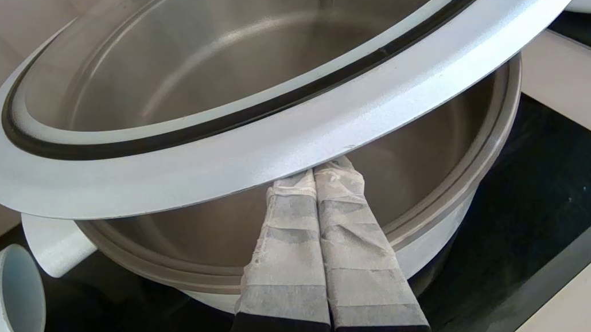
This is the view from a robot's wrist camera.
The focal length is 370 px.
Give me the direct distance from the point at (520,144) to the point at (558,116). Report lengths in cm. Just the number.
5
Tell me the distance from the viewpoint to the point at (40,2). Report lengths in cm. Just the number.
37
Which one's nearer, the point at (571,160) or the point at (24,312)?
point at (24,312)
